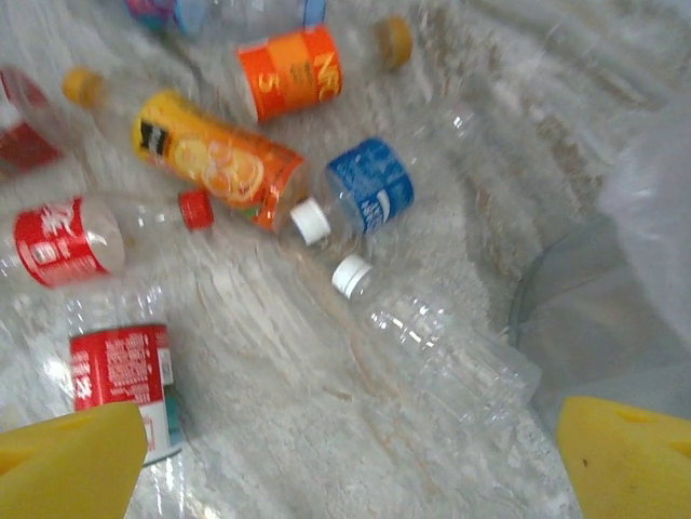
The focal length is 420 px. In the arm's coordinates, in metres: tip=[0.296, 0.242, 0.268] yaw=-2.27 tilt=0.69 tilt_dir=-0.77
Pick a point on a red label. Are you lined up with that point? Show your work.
Red label: pixel (54, 249)
Going straight down, the gripper lands at: (331, 382)
Error right in the picture ≈ -0.190 m
Error up in the picture ≈ 0.092 m
Picture right, in the arm's axes = (cos(yaw), sin(yaw)) = (cos(-2.27), sin(-2.27)) = (-0.644, -0.765)
Picture up, in the arm's axes = (-sin(yaw), cos(yaw)) = (0.765, -0.644)
Move = error right × picture right + error up × picture up = -0.190 × (-0.644, -0.765) + 0.092 × (0.765, -0.644) = (0.193, 0.086) m
Target = tip + move = (0.296, 0.242) + (0.193, 0.086) = (0.489, 0.328) m
Length of the move = √(0.193² + 0.086²) = 0.211 m
Lined up (within 0.02 m)? 0.211 ≥ 0.02, so no
